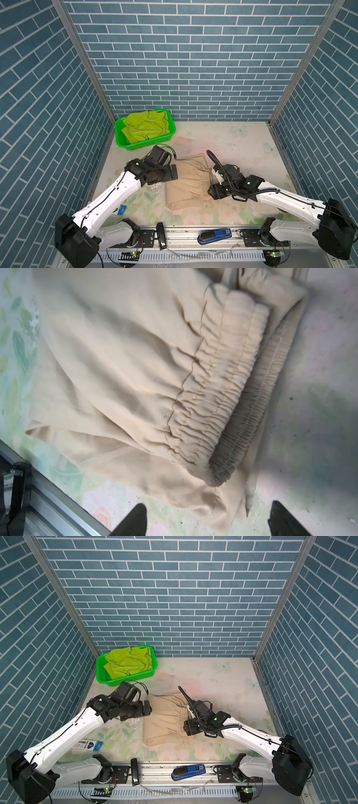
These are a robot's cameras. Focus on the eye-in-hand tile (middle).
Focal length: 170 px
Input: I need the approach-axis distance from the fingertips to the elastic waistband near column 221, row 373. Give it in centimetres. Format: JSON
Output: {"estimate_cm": 6}
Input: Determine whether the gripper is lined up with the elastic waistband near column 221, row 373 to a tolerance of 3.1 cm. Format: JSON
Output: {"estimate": false}
